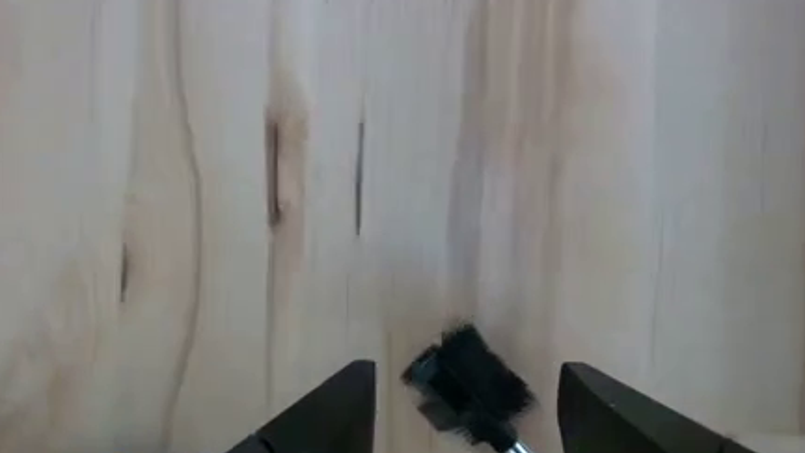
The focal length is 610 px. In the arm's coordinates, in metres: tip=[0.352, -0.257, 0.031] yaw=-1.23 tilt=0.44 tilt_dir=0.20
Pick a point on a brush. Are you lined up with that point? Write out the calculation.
Brush: pixel (476, 394)
Going straight down, the gripper lands at: (444, 371)
Error right in the image ≈ 0.007 m
Error up in the image ≈ -0.006 m
Image right, in the arm's axes = (cos(yaw), sin(yaw)) = (cos(-1.23), sin(-1.23)) = (0.334, -0.942)
Image up, in the arm's axes = (-sin(yaw), cos(yaw)) = (0.942, 0.334)
Move = error right * image right + error up * image up = 0.007 * (0.334, -0.942) + (-0.006) * (0.942, 0.334) = (-0.003, -0.009) m
Goal = tip + move = (0.352, -0.257) + (-0.003, -0.009) = (0.349, -0.266) m
Length of the move = sqrt((-0.003)^2 + (-0.009)^2) = 0.009 m
Lined up (within 0.02 m)? 0.009 < 0.02, so yes
